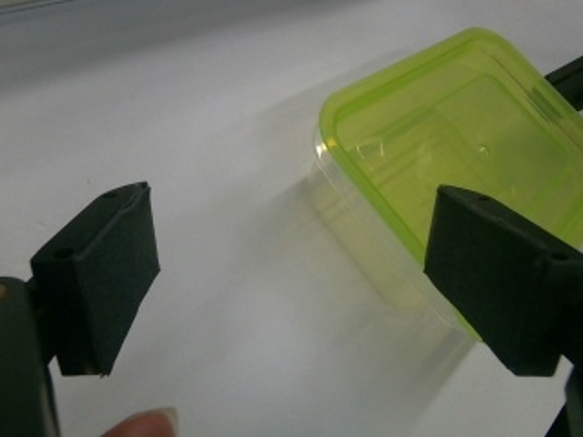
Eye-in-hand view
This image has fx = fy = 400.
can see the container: 1.
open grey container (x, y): Not visible.
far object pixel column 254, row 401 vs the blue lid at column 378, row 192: Not in this picture.
